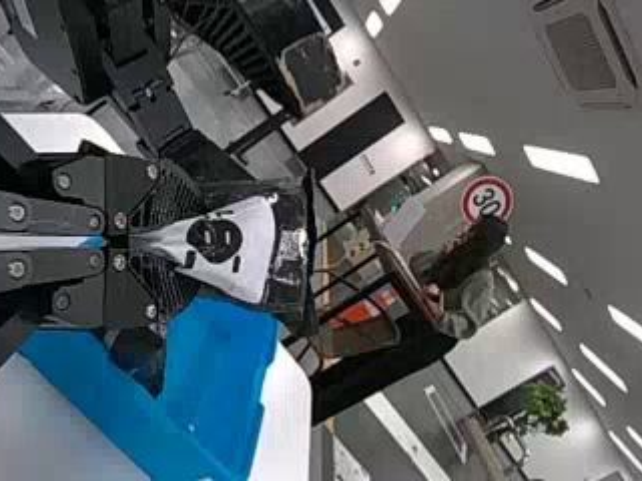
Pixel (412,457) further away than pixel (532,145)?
No.
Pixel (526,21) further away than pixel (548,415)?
No.
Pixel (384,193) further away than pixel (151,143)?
Yes.
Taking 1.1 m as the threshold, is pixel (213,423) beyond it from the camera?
No.
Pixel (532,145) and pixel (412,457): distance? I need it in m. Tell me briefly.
Measured in 3D, the distance from pixel (532,145) to pixel (412,457) is 3.31 m.
